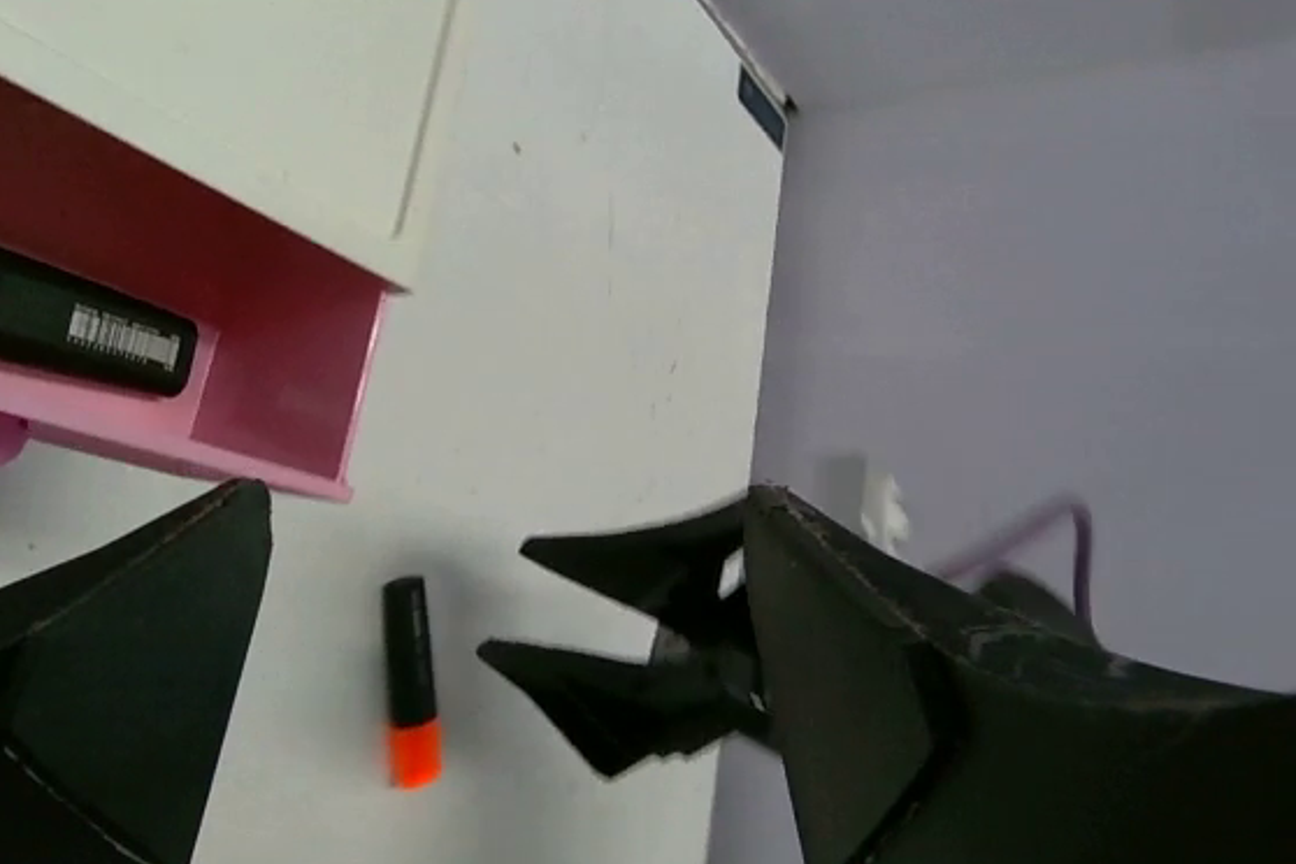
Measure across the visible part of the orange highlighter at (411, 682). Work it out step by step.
True size ≈ 10.8 cm
Edges: (407, 577), (416, 785)
Apparent size = √((416 - 407)² + (785 - 577)²) = 208 px
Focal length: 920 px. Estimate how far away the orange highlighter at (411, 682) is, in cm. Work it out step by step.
Distance = focal length · true size / apparent size = 920 · 10.8 / 208 = 47.8 cm
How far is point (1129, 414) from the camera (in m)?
0.70
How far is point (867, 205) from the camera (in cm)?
86.8
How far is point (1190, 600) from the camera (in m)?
0.66
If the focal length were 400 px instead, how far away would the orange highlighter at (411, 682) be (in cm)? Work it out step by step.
Distance = focal length · true size / apparent size = 400 · 10.8 / 208 = 20.8 cm
